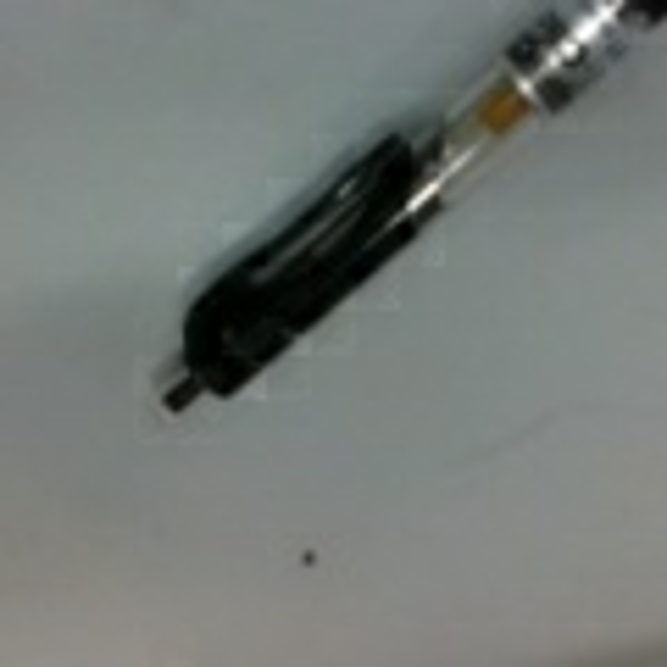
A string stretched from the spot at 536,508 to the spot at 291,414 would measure 0.051 m.
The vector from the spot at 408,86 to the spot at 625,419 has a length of 0.071 m.
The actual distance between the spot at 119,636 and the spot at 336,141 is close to 0.110 m.
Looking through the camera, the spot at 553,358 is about 0.148 m away.
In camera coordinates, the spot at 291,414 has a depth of 0.153 m.
